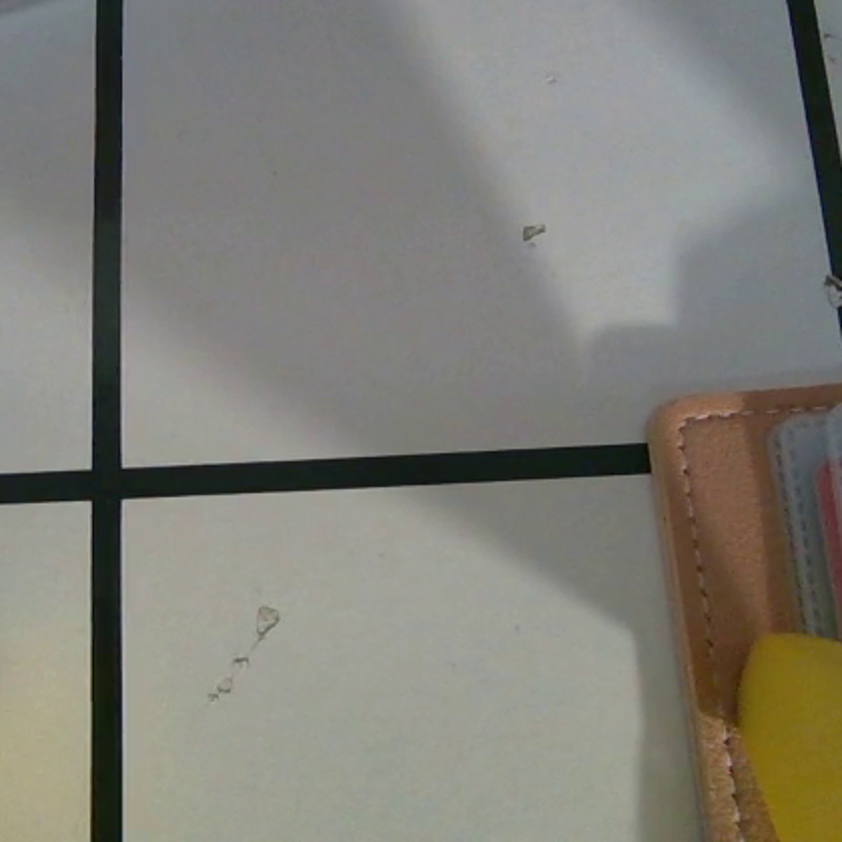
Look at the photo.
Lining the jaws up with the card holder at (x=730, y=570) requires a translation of 47 millimeters right and 8 millimeters up.
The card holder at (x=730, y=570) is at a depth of 97 millimeters.
